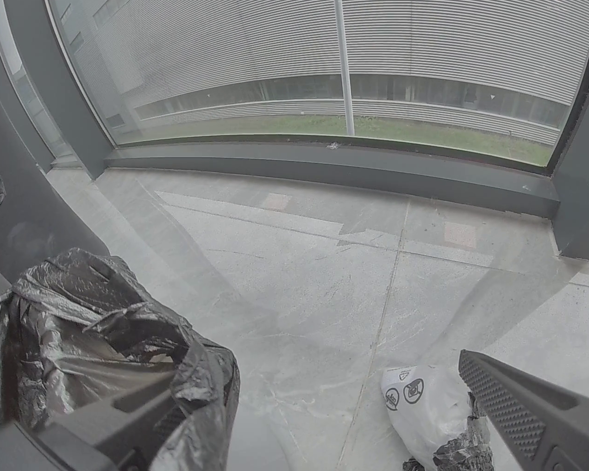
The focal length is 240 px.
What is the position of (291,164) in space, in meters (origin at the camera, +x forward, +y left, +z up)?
(0.456, 0.007, 0.137)

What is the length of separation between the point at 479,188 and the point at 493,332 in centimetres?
22.1

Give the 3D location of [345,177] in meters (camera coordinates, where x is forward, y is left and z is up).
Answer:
(0.420, -0.090, 0.105)

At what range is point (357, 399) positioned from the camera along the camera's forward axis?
22.1 centimetres

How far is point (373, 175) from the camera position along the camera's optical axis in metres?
0.386

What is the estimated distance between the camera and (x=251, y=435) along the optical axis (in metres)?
0.224

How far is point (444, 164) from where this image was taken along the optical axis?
1.129ft

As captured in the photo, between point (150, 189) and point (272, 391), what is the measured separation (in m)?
0.623

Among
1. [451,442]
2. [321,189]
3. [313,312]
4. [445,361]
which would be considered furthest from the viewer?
[321,189]

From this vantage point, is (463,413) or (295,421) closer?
(463,413)

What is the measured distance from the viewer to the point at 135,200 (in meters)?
0.624

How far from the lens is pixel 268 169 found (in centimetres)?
49.5

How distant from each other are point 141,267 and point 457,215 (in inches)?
22.96

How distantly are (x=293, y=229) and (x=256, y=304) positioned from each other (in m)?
0.138

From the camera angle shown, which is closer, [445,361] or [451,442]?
[451,442]

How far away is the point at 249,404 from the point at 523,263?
0.408 m

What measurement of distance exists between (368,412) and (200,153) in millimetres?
626

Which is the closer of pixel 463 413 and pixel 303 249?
pixel 463 413

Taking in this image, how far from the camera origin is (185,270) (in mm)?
406

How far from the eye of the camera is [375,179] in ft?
1.281

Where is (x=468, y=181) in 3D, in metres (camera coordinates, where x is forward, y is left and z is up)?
(0.307, -0.268, 0.086)

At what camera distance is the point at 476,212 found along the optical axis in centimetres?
32.0

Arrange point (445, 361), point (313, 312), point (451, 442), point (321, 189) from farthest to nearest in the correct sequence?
point (321, 189)
point (313, 312)
point (445, 361)
point (451, 442)
